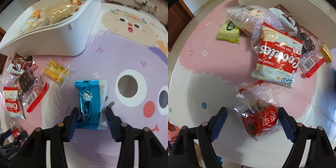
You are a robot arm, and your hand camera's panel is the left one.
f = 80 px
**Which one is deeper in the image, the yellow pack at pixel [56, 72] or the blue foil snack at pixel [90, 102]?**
The yellow pack.

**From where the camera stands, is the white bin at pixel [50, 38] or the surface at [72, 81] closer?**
The white bin at pixel [50, 38].

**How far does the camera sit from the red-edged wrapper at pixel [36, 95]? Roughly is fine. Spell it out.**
Fourteen centimetres.

